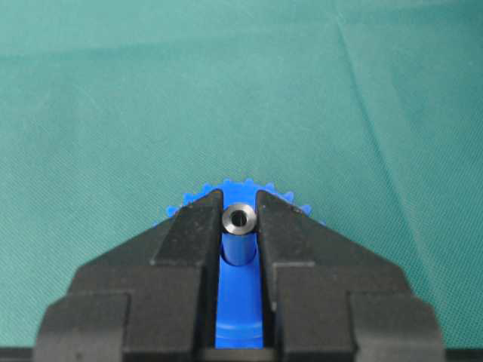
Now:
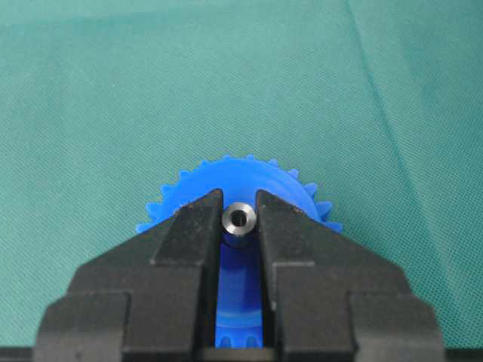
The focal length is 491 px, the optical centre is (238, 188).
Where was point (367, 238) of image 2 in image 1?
hidden
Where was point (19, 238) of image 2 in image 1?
[34, 256]
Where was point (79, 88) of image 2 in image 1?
[90, 115]
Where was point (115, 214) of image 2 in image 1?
[123, 234]
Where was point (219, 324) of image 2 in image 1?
[219, 334]
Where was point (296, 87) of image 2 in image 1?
[293, 115]
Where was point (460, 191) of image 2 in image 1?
[446, 212]
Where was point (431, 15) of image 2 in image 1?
[419, 47]
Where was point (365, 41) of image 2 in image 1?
[357, 71]
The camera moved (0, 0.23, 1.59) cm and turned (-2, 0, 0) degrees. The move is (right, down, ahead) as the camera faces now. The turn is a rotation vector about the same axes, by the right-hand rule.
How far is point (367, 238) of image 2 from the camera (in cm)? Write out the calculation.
Match in image 1: hidden, so can't triangulate
Depth by eye ≈ 21.5 cm
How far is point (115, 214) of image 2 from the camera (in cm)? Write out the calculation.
Match in image 1: (123, 234)
Lens distortion: small
Without the rotation = (123, 234) rotated by (2, 0, 0) degrees = (123, 217)
Disparity in x = 123 - 115 = 8 px, too small to triangulate
Depth by eye ≈ 22.3 cm
